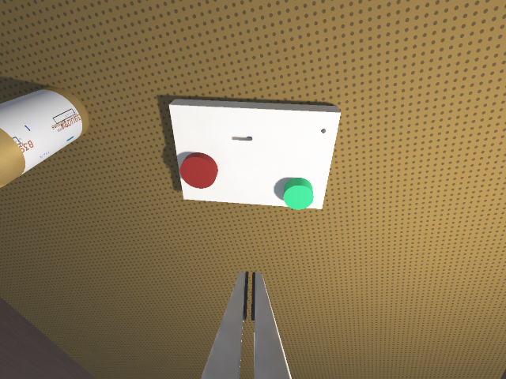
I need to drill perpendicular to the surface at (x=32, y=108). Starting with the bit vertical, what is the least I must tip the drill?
Roughly 90 deg
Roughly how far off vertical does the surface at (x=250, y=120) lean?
Roughly 90 deg
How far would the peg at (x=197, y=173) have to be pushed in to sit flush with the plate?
Roughly 1.3 cm
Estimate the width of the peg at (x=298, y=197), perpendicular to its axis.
Roughly 3.9 cm
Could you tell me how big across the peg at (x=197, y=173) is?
Roughly 4.8 cm
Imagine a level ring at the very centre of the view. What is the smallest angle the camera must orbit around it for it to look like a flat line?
Roughly 55 deg
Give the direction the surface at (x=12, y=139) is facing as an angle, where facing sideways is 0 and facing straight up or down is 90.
Roughly 1 deg
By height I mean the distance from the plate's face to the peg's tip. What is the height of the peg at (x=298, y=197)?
Roughly 1.9 cm
